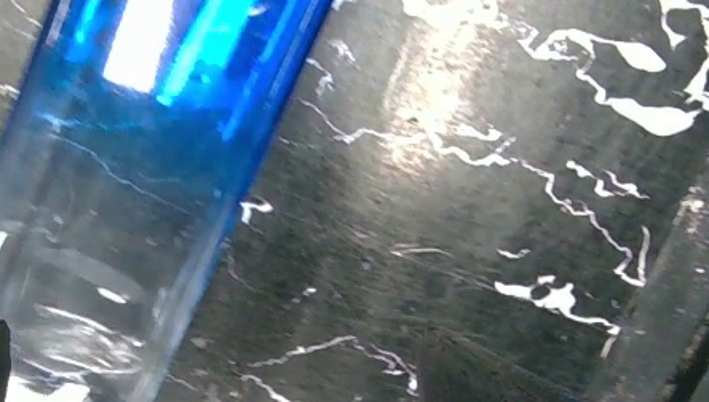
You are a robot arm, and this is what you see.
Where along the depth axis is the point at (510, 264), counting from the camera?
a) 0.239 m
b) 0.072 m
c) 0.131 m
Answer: a
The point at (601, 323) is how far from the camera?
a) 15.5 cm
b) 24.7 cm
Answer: b
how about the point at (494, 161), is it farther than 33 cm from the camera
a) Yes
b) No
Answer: b
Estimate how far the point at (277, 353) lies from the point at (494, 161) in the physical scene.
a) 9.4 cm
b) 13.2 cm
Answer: a
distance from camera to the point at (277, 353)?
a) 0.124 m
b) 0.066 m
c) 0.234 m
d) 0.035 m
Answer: c
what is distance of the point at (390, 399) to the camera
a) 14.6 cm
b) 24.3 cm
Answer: b
